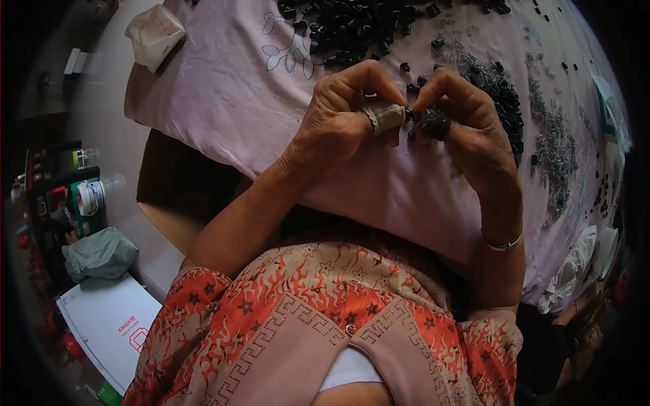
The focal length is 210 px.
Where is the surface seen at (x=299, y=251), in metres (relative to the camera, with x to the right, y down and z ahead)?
(-0.022, 0.053, 0.205)

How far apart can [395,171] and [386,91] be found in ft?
0.320

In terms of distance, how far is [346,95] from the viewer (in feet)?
0.497

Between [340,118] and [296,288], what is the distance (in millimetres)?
158

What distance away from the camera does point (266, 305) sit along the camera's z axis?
160 millimetres

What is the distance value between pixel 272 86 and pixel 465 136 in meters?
0.206

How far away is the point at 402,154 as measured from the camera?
21.0 cm

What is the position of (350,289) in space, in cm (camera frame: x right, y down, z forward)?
(2.7, 8.3, 17.7)

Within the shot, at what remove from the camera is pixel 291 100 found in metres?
0.215

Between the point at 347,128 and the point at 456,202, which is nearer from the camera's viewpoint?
the point at 347,128

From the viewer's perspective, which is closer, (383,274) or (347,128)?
(347,128)

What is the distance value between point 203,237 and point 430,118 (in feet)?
0.887

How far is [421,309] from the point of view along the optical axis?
0.569ft

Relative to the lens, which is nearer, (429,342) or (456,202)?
(429,342)

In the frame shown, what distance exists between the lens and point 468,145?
124 mm

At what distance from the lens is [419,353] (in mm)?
127

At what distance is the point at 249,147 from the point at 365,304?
0.212m

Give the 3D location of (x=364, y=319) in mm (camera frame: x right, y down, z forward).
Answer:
(38, 108, 160)

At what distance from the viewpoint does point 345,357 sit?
0.132m

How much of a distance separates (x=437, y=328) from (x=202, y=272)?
24.9 centimetres

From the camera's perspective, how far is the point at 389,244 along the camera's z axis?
0.254 m
